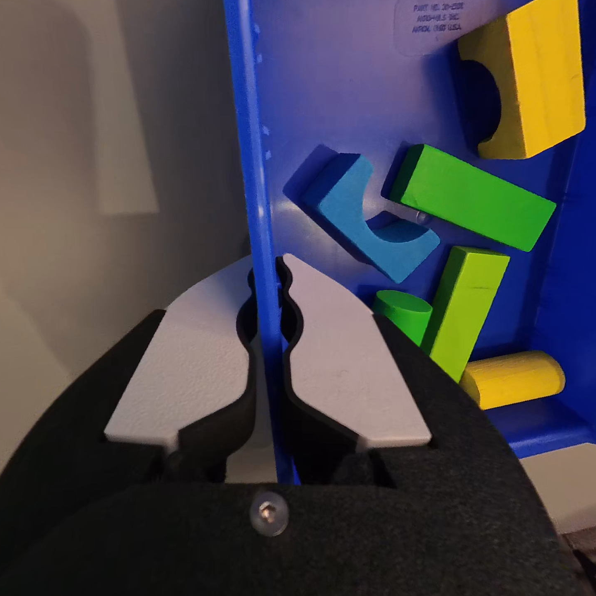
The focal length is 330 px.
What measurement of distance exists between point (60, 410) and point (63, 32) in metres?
0.150

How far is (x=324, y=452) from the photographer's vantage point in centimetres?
7.2

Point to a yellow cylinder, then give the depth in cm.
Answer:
(512,379), 22.3 cm

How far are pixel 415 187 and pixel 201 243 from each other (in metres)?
0.111

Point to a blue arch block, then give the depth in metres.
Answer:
(361, 222), 0.151 metres

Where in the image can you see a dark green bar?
[473, 198]

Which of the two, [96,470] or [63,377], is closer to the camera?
[96,470]

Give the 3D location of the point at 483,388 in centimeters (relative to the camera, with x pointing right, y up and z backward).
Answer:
(11.3, -5.5, -21.8)

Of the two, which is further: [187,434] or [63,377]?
[63,377]

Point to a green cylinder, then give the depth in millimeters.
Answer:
[402,314], 183 millimeters

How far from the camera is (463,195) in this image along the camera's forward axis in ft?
0.569

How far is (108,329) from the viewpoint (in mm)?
177

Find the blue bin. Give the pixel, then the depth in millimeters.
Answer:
(370, 88), 156 millimeters

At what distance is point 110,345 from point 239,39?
6.59 inches

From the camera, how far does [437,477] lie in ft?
0.203

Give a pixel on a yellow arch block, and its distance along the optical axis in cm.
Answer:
[534,76], 14.4 cm

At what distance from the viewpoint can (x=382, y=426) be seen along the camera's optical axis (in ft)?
0.227

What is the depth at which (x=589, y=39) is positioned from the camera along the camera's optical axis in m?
0.172

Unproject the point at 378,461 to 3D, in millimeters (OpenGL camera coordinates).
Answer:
(14, -30, -64)

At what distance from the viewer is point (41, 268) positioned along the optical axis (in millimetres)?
156

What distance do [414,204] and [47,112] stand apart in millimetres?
173

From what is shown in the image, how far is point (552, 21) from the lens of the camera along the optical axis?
138 mm
